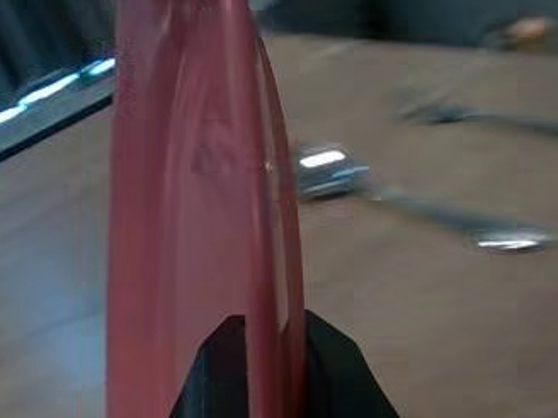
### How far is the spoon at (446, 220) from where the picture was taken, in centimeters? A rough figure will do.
Depth: 33 cm.

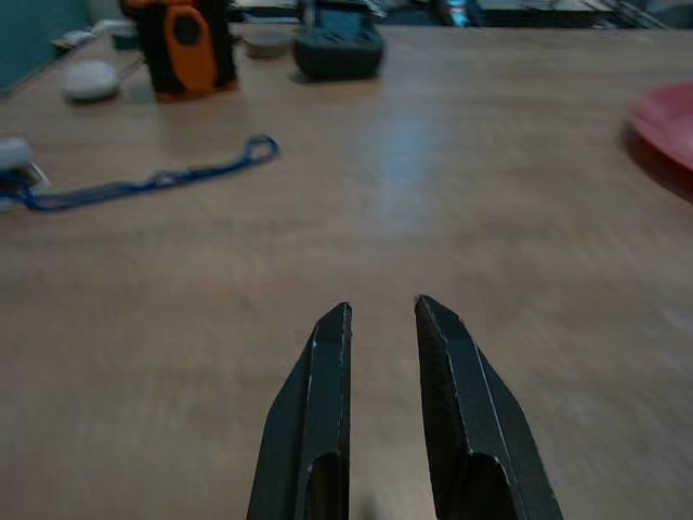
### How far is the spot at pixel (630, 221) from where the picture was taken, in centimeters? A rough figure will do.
Depth: 29 cm.

